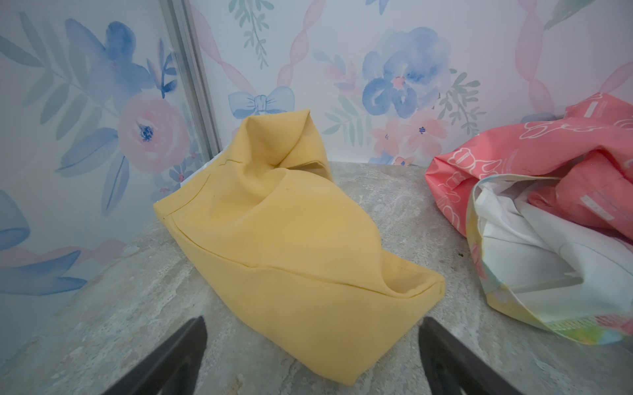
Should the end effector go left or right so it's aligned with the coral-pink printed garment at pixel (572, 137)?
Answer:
right
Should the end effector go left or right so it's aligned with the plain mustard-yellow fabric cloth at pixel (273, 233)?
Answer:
left
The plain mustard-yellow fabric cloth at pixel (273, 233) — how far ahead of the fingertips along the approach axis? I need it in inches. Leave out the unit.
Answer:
3.8
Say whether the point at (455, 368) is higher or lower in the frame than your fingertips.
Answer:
lower
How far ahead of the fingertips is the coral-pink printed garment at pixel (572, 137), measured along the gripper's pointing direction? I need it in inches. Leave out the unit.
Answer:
6.2
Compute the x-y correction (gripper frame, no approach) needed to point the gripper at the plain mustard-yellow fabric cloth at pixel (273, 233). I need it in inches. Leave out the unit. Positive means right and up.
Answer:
(-1.2, -0.8)
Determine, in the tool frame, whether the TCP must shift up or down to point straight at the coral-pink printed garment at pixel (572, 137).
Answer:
up
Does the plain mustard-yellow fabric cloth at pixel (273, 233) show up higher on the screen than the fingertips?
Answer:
yes
